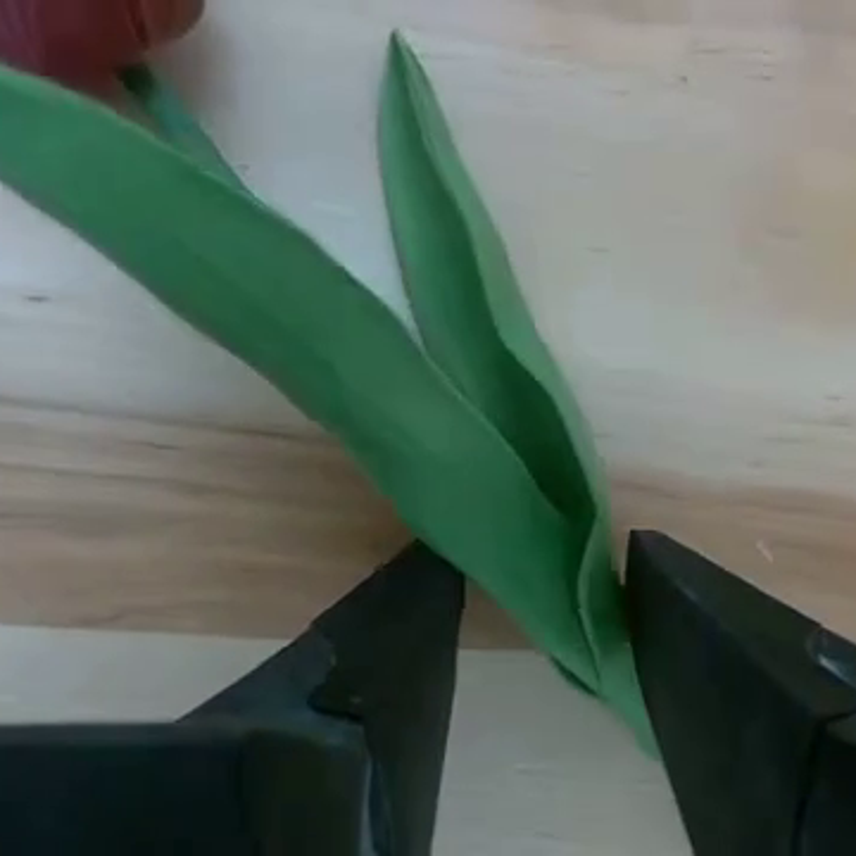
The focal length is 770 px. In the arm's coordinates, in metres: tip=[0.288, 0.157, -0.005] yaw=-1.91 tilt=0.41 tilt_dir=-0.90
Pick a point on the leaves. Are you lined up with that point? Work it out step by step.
Leaves: pixel (583, 595)
Going straight down, the gripper lands at: (537, 569)
Offset right in the image ~ 0.005 m
Offset up in the image ~ -0.003 m
Image right, in the arm's axes = (cos(yaw), sin(yaw)) = (cos(-1.91), sin(-1.91)) = (-0.333, -0.943)
Image up, in the arm's axes = (-sin(yaw), cos(yaw)) = (0.943, -0.333)
Move = offset right * image right + offset up * image up = 0.005 * (-0.333, -0.943) + (-0.003) * (0.943, -0.333) = (-0.004, -0.004) m
Goal = tip + move = (0.288, 0.157) + (-0.004, -0.004) = (0.284, 0.153) m
Distance to move = sqrt((-0.004)**2 + (-0.004)**2) = 0.006 m
Lined up (within 0.02 m)? 0.006 < 0.02, so yes
